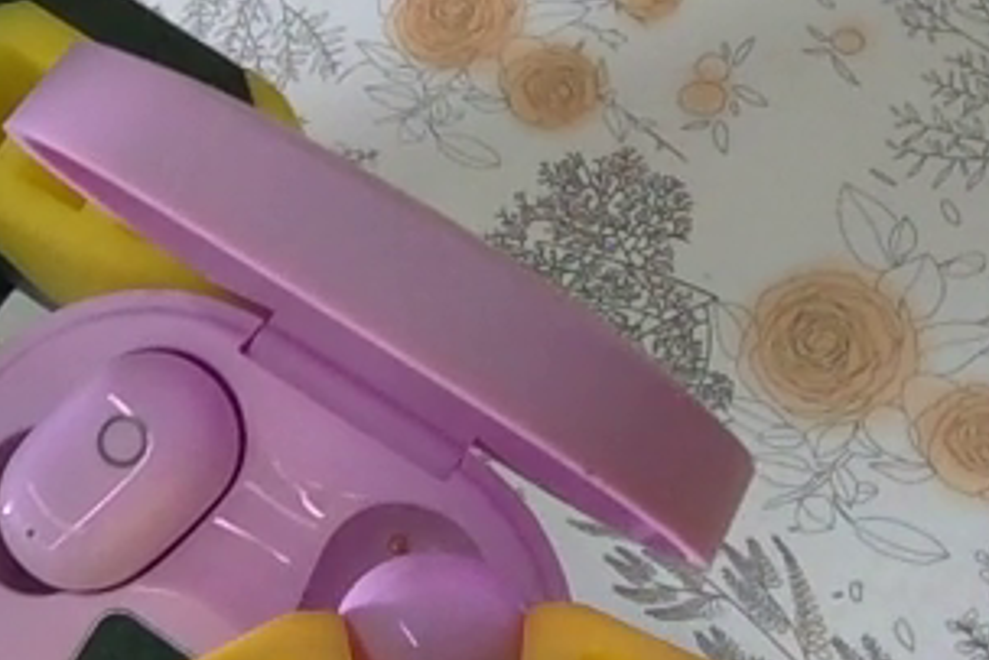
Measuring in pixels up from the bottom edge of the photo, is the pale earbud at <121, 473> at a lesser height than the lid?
Yes.

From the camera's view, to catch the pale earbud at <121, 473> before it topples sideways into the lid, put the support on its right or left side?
Right.

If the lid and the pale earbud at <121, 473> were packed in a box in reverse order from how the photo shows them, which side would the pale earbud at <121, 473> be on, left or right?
Right.

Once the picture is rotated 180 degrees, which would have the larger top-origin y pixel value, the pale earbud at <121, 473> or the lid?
The lid.

